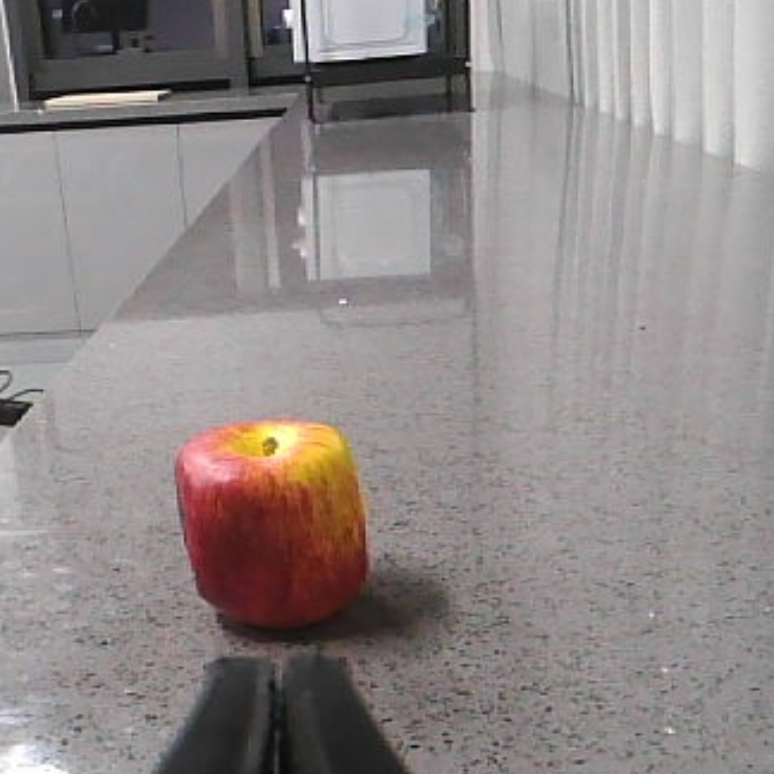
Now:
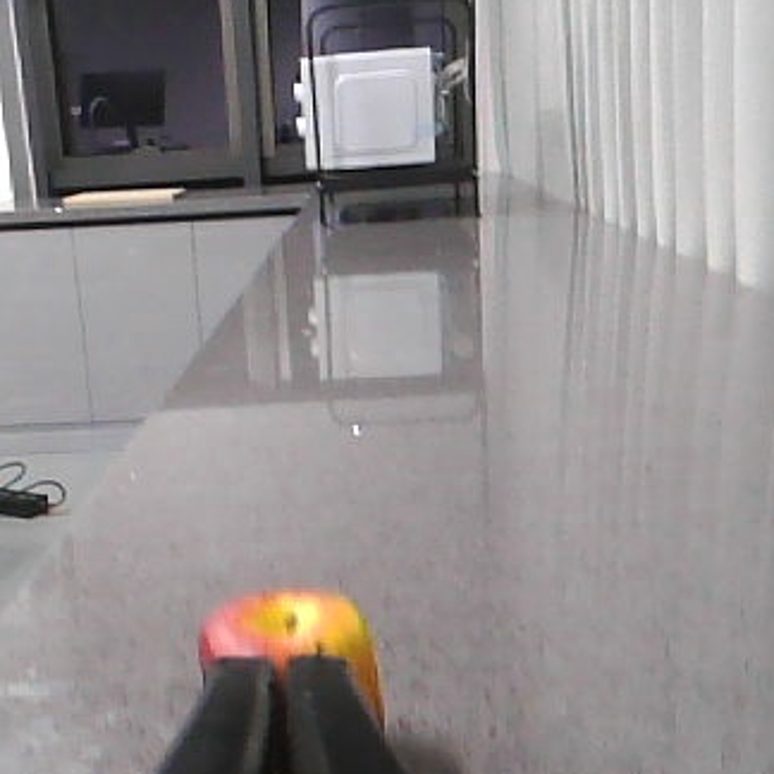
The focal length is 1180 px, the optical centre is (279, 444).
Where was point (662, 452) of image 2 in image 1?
[657, 313]
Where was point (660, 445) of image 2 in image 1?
[655, 307]
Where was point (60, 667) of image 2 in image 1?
[35, 513]
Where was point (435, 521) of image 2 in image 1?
[423, 379]
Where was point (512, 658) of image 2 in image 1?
[501, 496]
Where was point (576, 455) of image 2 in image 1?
[569, 317]
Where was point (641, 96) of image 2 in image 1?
out of view
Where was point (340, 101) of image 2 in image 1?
out of view
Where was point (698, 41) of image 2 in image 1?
out of view
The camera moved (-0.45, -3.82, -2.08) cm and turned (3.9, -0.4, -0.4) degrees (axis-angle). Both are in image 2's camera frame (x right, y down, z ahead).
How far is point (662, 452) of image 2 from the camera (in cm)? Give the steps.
Match in image 1: (657, 313)
Lens distortion: small
With the camera's turn undone = (657, 313) rotated by (-3.9, 0.4, 0.4) degrees = (665, 396)
Disparity in y = 396 − 452 = -56 px
Pixels from centre = 396 − 444 = -48 px
Depth = (focal length × move down − pixels from centre × move ahead) ÷ disparity = (1180 × (-3.82) − (-48) × (-2.08)) ÷ (-56) = (-4507.6 − 99.84) ÷ (-56) = -4607.44 ÷ (-56) = 82.3 cm
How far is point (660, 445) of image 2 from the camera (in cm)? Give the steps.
Match in image 1: (655, 307)
Lens distortion: small
With the camera's turn undone = (655, 307) rotated by (-3.9, 0.4, 0.4) degrees = (663, 390)
Disparity in y = 390 − 445 = -55 px
Pixels from centre = 390 − 444 = -54 px
Depth = (focal length × move down − pixels from centre × move ahead) ÷ disparity = (1180 × (-3.82) − (-54) × (-2.08)) ÷ (-55) = (-4507.6 − 112.32) ÷ (-55) = -4619.92 ÷ (-55) = 84.0 cm
